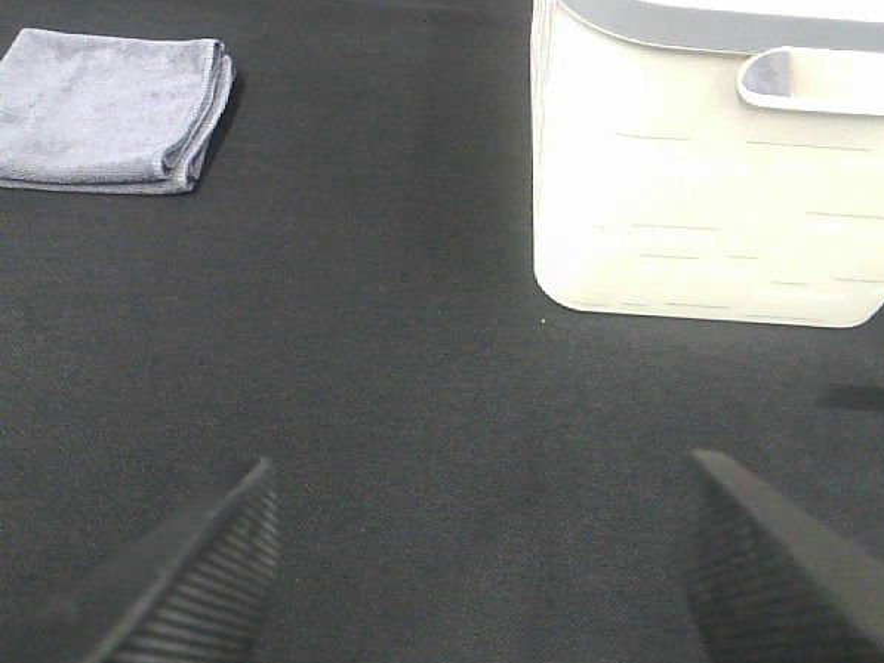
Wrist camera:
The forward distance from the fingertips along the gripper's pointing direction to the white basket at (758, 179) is 10.0in.
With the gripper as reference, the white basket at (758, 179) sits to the right.
